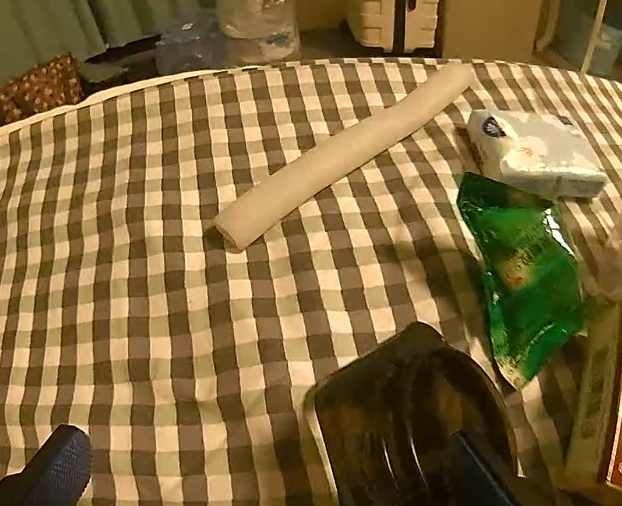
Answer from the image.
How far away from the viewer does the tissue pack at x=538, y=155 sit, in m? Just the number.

0.192

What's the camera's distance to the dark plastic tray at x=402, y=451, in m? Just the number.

0.096

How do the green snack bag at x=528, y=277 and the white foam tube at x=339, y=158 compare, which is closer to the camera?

green snack bag

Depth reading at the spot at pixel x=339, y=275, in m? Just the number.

0.175

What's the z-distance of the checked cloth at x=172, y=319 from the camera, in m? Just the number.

0.165

